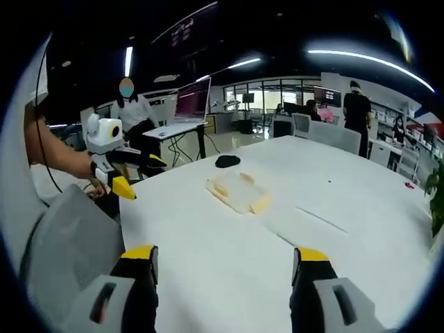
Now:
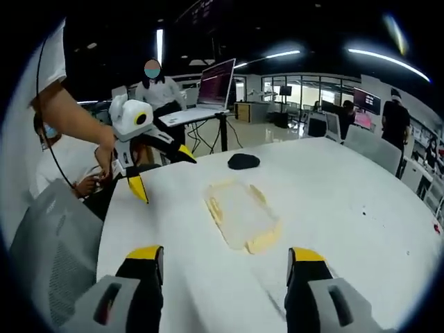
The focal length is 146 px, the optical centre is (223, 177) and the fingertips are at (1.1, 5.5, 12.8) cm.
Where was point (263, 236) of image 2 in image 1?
[259, 202]
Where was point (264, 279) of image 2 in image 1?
[272, 227]
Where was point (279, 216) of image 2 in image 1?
[268, 190]
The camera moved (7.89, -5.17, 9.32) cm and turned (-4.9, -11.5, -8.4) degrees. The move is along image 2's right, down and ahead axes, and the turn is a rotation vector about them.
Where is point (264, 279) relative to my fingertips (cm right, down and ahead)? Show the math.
Same point in image 1: (272, 227)
Lens distortion: too large to triangulate
Depth ≈ 16.7 cm
Right of the camera ≈ 6.0 cm
Down from the camera ≈ 14.8 cm
From the fingertips = (right, down, depth) - fingertips = (6.0, 14.8, 16.7) - (1.1, 5.5, 12.8) = (4.9, 9.3, 3.9) cm
Is that point where the fingertips would close? no
